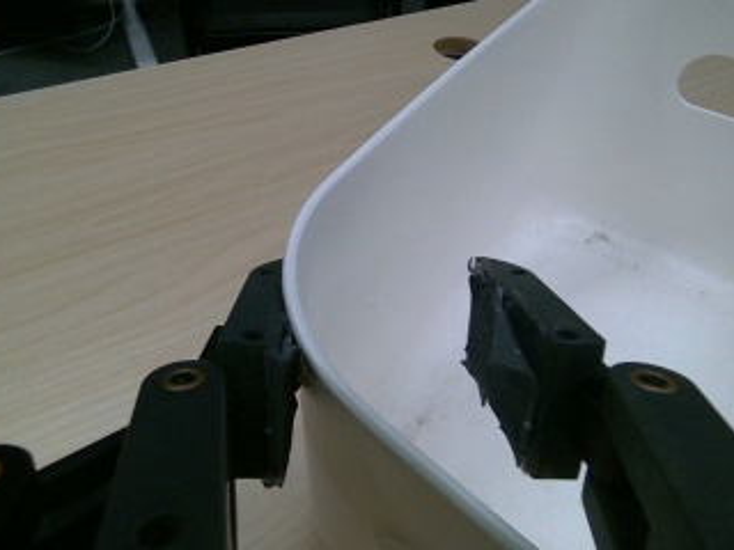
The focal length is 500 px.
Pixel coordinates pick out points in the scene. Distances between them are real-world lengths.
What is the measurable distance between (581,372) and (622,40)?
0.226 meters

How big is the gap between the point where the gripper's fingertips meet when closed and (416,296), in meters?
0.086

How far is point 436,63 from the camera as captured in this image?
46.0cm

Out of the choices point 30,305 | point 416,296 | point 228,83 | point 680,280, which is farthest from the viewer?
point 228,83

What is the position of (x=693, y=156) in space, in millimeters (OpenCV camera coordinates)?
(167, -60, 259)

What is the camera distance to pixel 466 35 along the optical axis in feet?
1.653

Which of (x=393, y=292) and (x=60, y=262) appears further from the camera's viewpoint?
(x=60, y=262)

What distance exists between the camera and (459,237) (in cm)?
21.4

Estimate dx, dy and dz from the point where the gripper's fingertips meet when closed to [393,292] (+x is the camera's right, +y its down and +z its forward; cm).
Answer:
(0.5, -0.1, 6.7)

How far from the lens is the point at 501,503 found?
0.196 m

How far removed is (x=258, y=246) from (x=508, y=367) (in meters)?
0.223

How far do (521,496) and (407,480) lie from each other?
0.470 feet

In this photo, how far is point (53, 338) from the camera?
0.777ft

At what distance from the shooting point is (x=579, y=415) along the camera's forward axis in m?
0.078

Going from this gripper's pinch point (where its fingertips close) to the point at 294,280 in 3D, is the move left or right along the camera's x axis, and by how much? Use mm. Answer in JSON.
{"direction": "left", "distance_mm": 19}

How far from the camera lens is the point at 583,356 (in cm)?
7.5

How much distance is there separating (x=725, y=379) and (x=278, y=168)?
27.8 cm

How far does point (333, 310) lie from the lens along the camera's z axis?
0.143m

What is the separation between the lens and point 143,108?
0.376 metres

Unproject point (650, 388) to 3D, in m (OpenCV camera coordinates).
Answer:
(0.038, 0.015, 0.068)

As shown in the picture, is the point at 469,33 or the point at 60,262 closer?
the point at 60,262

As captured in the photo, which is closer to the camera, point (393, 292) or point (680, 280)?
point (393, 292)

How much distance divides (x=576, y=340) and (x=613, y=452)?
0.053 ft

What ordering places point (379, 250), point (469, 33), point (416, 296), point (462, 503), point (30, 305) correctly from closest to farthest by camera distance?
point (462, 503) → point (379, 250) → point (416, 296) → point (30, 305) → point (469, 33)

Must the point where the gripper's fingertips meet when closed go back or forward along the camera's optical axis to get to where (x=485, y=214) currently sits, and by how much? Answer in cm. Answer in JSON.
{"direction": "forward", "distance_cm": 11.6}

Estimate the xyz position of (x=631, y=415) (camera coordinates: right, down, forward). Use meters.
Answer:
(0.033, 0.017, 0.063)

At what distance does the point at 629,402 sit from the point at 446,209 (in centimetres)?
13.4
